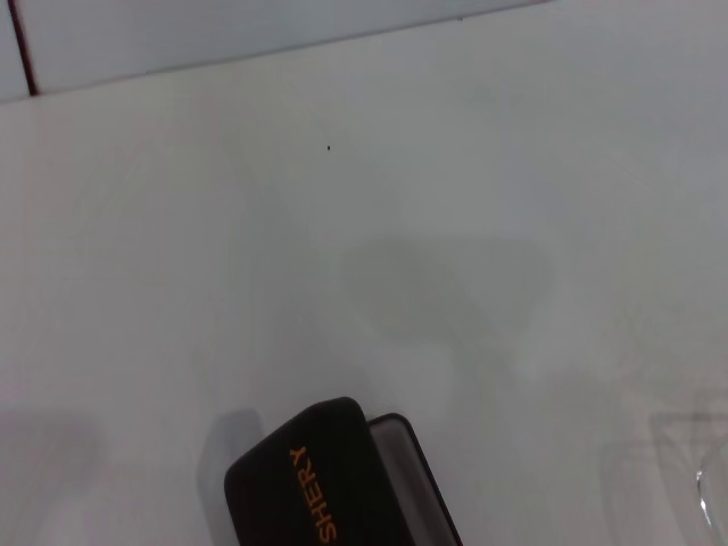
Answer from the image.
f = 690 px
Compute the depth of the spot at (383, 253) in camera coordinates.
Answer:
339 millimetres
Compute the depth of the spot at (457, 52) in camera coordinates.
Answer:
420 millimetres
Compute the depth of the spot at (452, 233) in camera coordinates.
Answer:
356 millimetres
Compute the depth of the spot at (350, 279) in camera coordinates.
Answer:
327 millimetres
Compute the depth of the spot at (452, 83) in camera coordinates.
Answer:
408 millimetres
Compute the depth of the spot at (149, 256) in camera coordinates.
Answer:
308 millimetres
